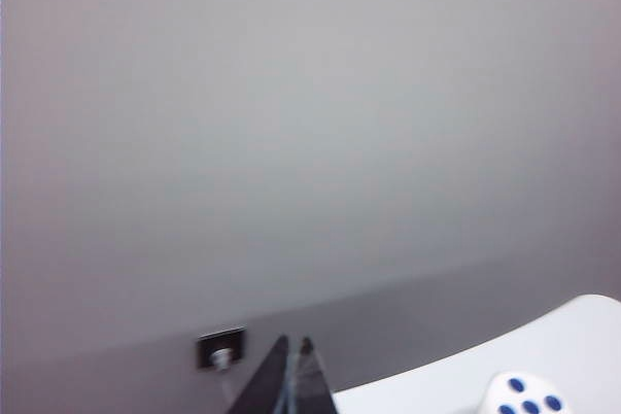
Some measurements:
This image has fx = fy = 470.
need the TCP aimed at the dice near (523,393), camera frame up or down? Down.
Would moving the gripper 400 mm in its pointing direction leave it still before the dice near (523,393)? No.
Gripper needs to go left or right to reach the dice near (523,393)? Right.
